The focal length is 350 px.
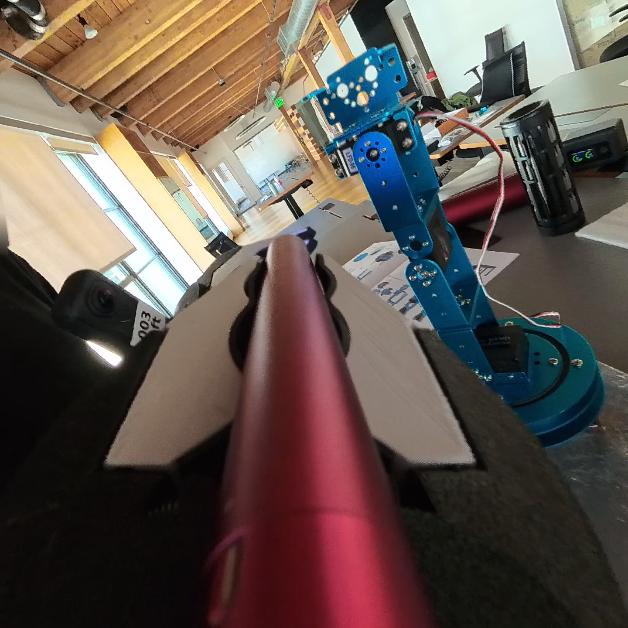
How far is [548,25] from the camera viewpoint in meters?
4.334

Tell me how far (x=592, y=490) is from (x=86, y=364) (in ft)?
1.316

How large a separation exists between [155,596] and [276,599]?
0.015m

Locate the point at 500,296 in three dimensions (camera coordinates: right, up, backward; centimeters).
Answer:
(24.8, 2.6, -49.2)

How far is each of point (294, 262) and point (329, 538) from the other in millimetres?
85

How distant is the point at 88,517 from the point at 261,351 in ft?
0.129

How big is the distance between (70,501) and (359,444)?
4.8 centimetres

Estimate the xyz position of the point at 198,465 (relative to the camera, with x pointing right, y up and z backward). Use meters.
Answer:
(-0.022, -0.028, -0.066)

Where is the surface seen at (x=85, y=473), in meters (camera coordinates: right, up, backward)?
(-0.040, -0.028, -0.061)

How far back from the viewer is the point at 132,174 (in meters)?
4.400

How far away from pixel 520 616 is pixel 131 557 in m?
0.050

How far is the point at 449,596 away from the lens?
47 mm

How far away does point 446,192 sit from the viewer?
74.4 centimetres

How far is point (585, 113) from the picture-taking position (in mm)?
1640

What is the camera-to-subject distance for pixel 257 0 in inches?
176.82

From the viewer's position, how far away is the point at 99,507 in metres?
0.056

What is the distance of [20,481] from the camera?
0.059 m

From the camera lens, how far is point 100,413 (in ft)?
0.231
